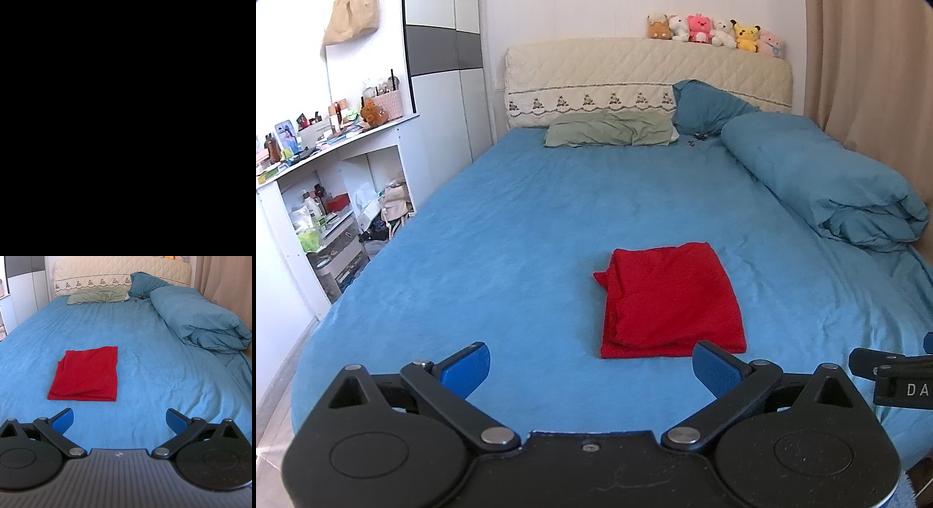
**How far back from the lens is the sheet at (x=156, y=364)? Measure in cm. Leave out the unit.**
59.7

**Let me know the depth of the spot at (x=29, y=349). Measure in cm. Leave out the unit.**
64.0

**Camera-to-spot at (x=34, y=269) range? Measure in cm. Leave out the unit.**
107.2

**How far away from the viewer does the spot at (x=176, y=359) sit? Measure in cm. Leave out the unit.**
63.4

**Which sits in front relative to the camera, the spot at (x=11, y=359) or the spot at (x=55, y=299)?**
spot at (x=11, y=359)

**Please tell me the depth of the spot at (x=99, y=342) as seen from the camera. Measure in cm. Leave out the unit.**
71.4

